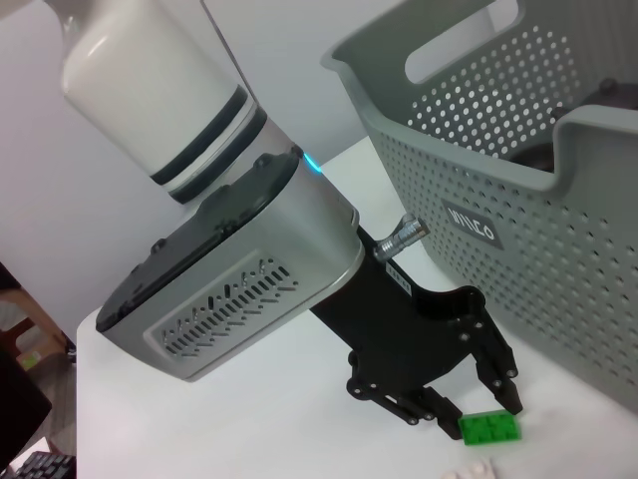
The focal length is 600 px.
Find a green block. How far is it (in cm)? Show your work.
Position in the image: (485, 428)
Edges: (462, 432), (517, 424)
Size in pixels = √((517 − 462)² + (432 − 424)²) = 56 px
Real size ≈ 3.1 cm
Distance from the camera = focal length × real size / size in pixels = 600 × 3.1 / 56 = 33.2 cm
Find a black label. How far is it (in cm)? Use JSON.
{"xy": [477, 225], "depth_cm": 34.7}
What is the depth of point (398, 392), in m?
0.316
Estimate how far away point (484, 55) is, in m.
0.513
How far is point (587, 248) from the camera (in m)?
0.258
